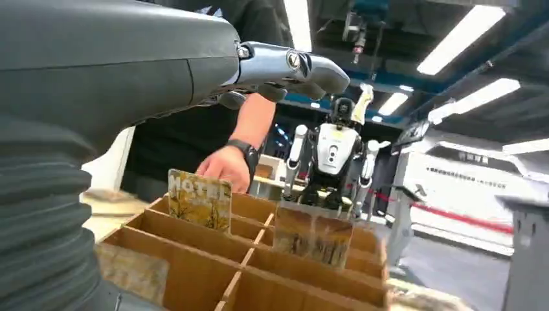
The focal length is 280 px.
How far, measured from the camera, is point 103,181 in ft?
2.018

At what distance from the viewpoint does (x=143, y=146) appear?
68.6 cm

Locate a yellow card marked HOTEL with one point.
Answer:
[200, 199]

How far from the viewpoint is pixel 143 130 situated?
2.254 feet

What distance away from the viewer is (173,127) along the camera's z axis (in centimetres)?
67.2

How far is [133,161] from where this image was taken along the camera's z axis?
692 mm

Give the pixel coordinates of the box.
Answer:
(194,275)

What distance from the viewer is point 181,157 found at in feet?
2.234
